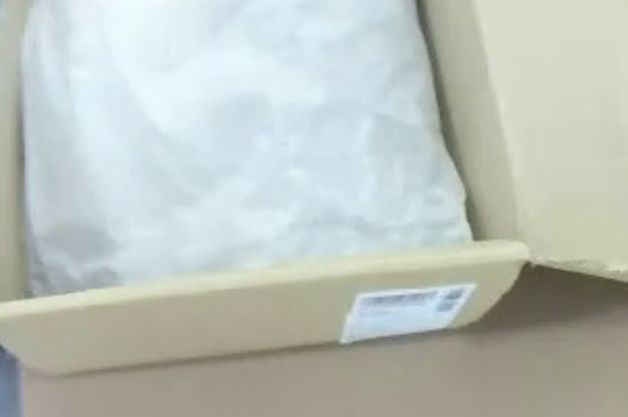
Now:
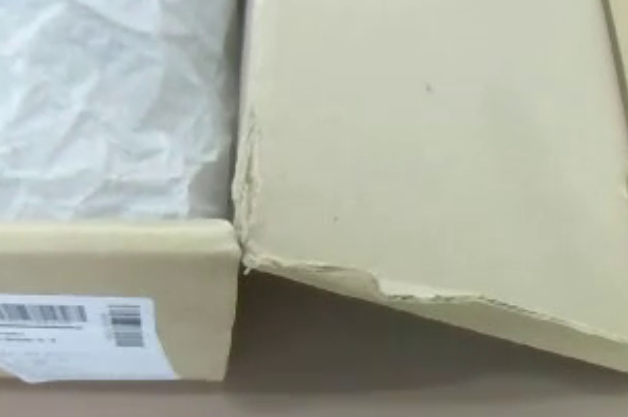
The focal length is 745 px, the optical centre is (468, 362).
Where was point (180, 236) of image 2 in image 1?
[505, 252]
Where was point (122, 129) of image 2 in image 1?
[422, 188]
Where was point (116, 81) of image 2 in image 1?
[413, 160]
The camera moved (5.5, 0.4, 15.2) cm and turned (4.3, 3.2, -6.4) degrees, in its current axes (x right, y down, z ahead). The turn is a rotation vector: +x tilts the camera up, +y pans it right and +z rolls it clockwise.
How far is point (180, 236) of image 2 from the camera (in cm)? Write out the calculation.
Same point in image 1: (505, 252)
Lens distortion: too large to triangulate
Depth ≈ 12.9 cm
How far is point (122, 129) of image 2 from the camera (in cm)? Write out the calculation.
Same point in image 1: (422, 188)
Lens distortion: too large to triangulate
Depth ≈ 16.1 cm
